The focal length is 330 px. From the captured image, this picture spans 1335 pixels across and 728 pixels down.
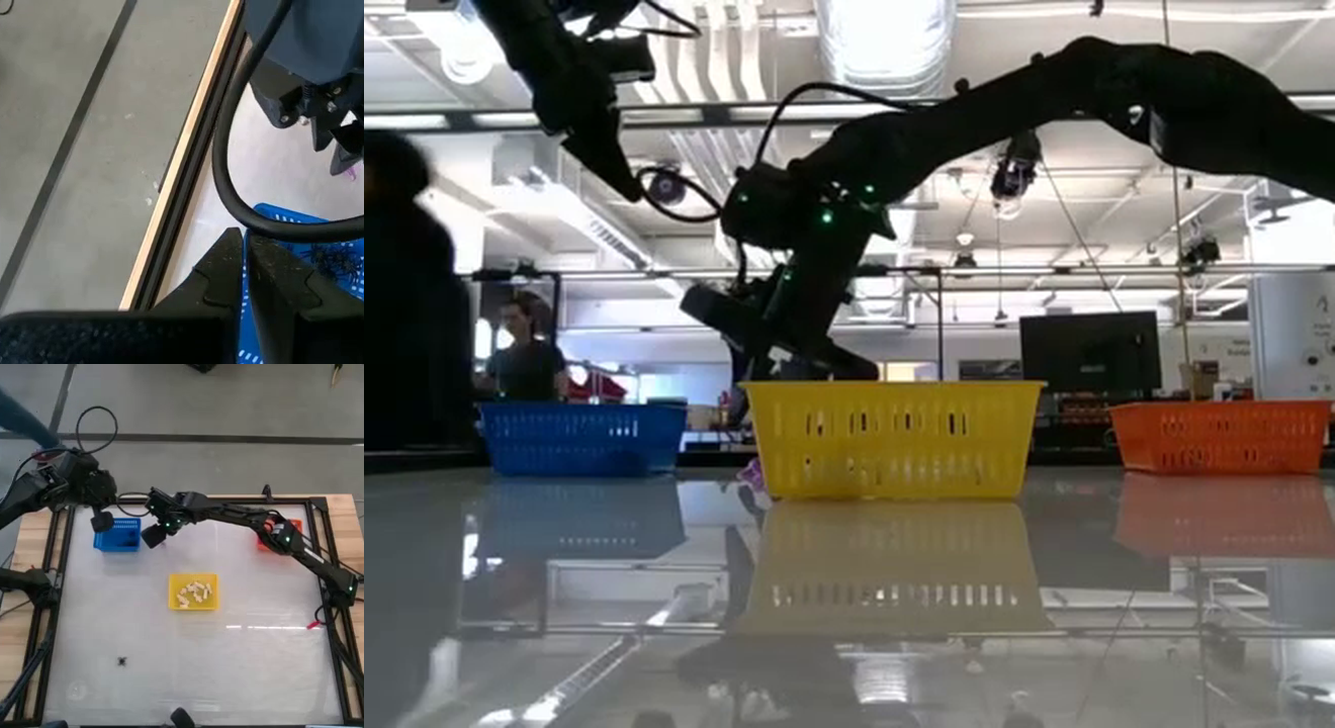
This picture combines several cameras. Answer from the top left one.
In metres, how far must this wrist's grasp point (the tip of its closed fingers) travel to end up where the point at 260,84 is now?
0.131

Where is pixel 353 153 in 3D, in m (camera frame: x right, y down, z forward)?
(0.130, -0.022, 0.236)

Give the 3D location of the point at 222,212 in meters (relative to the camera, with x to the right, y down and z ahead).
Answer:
(0.047, 0.035, 0.374)

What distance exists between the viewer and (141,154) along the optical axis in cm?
145.9

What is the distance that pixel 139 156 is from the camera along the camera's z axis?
146.1 cm

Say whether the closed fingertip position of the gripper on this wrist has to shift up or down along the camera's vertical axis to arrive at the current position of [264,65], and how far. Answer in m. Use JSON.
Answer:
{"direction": "up", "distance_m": 0.097}

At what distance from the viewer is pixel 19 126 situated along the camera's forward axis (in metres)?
1.843

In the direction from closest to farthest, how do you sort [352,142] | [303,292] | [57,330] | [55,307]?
[57,330]
[303,292]
[352,142]
[55,307]

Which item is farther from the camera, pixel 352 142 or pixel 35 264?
pixel 35 264

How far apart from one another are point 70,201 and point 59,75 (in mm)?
738

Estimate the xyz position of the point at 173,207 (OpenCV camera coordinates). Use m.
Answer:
(-0.009, 0.030, 0.389)

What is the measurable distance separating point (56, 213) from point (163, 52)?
911 mm

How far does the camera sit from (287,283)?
0.218 ft

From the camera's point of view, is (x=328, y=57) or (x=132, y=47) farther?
(x=132, y=47)

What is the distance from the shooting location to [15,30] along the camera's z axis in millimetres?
2115

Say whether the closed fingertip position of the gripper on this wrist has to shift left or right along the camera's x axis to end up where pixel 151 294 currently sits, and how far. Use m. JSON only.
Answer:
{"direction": "left", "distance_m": 0.055}

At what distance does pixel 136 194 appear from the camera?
55.62 inches

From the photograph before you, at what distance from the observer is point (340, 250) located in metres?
0.302

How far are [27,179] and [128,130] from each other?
1.948 ft

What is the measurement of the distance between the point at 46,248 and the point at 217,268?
160.8 centimetres

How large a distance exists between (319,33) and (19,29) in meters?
2.391

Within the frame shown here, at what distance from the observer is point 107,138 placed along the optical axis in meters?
1.566

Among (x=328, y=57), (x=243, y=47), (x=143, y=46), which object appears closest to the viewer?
(x=328, y=57)

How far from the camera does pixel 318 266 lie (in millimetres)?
309

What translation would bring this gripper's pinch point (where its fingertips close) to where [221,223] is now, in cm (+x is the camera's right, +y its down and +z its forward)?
(2.4, 2.7, 26.4)

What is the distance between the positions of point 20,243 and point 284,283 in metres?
1.747

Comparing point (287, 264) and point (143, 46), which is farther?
point (143, 46)
